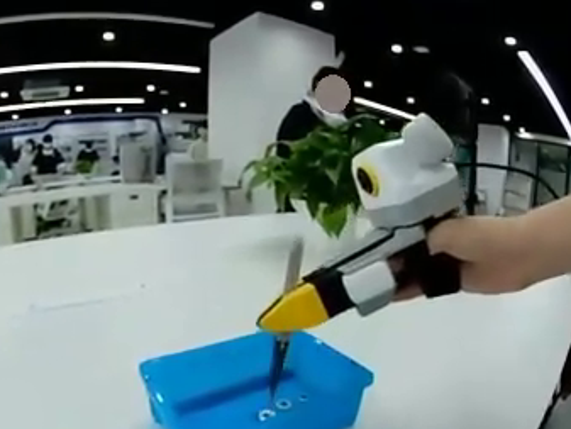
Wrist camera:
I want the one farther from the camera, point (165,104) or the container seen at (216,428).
point (165,104)
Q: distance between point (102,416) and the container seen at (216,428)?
10.7 cm
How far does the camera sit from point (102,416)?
25.0 cm
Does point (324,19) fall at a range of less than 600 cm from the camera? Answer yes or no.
yes
